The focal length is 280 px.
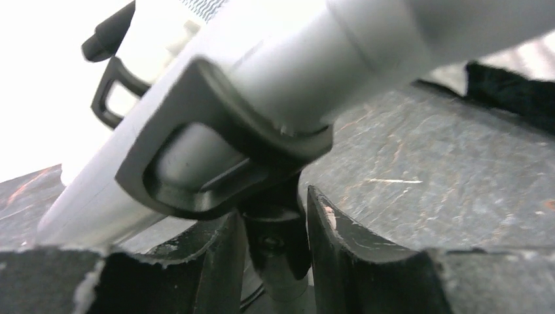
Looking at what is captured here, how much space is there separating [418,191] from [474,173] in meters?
0.085

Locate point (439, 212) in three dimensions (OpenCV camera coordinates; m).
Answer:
(0.178, 0.062, 0.318)

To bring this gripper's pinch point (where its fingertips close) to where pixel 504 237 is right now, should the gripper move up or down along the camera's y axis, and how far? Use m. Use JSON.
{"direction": "down", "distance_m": 0.064}

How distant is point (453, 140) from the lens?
41.2 centimetres

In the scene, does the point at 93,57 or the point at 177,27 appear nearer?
the point at 177,27

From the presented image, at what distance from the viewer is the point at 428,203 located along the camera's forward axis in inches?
12.98

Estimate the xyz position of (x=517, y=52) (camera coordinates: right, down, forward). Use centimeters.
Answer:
(30.6, -13.7, 36.4)

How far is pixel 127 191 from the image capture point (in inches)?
2.84

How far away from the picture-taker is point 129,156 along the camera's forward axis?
0.068 meters

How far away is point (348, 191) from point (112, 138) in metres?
0.309

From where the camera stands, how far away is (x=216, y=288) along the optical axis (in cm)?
7.0

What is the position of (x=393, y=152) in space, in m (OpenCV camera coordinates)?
(0.160, -0.008, 0.403)

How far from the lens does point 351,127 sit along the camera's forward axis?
45.7 centimetres

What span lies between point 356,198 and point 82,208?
0.298 metres

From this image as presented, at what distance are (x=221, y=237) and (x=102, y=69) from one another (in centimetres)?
46.5

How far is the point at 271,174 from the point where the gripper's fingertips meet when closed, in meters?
0.089

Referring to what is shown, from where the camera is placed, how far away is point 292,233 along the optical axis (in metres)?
0.095

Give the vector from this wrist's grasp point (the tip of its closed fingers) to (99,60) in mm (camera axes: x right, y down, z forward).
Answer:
(-179, -115, 128)

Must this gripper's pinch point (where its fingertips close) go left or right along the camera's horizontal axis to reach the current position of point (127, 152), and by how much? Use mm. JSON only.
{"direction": "left", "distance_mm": 35}

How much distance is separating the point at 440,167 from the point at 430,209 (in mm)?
78

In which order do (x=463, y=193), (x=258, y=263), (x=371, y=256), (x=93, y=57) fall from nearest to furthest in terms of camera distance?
(x=371, y=256) < (x=258, y=263) < (x=93, y=57) < (x=463, y=193)

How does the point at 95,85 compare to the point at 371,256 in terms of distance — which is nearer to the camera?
the point at 371,256

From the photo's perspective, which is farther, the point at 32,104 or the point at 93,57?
the point at 32,104

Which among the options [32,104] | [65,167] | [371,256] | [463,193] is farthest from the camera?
[32,104]

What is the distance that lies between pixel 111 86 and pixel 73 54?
35.0 centimetres

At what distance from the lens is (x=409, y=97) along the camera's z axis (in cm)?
51.7

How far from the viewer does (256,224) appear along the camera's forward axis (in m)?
0.091
